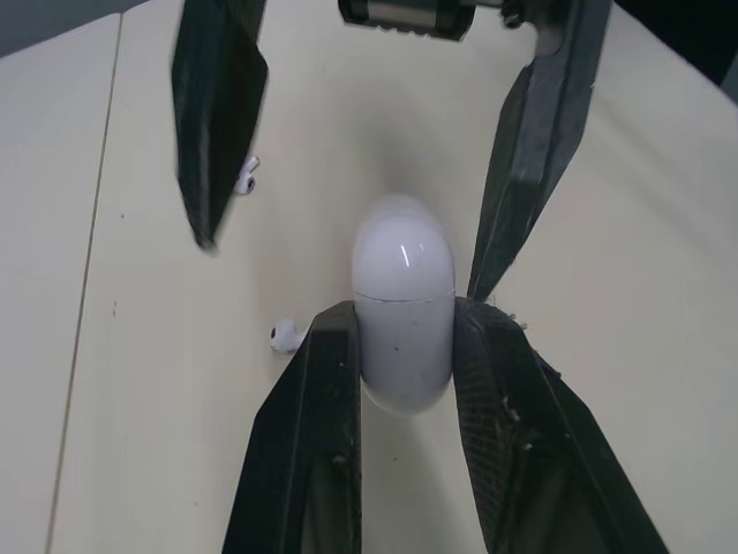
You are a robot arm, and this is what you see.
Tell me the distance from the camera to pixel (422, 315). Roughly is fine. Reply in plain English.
From the lens, pixel (422, 315) is about 3 inches away.
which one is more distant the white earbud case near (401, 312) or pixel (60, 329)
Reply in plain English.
Given the white earbud case near (401, 312) and pixel (60, 329), the farther one from the lens is pixel (60, 329).
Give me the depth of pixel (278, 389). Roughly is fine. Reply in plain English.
The image puts pixel (278, 389) at a depth of 3 inches.
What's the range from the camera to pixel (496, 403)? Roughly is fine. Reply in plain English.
The range from the camera to pixel (496, 403) is 3 inches.
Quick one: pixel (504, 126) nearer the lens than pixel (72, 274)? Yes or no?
yes
